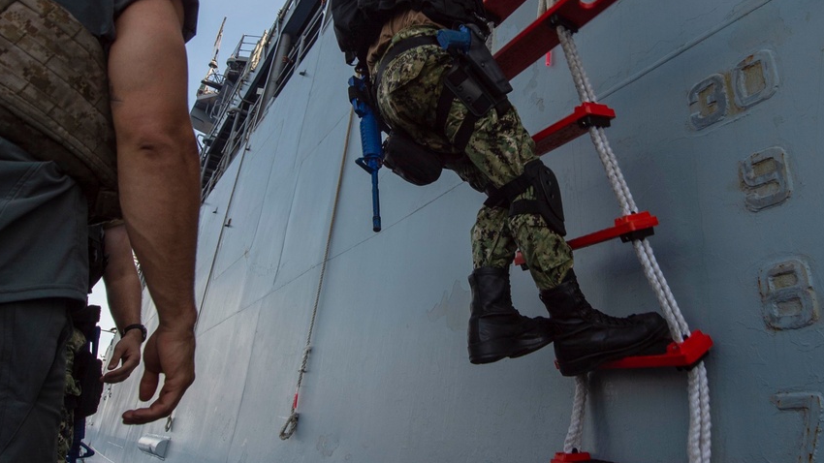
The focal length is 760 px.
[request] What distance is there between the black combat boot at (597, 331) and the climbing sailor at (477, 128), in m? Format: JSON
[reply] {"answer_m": 0.619}
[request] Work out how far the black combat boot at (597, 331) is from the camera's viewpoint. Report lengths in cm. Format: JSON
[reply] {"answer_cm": 178.3}
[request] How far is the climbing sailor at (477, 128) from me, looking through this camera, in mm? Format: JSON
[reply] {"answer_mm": 2024}
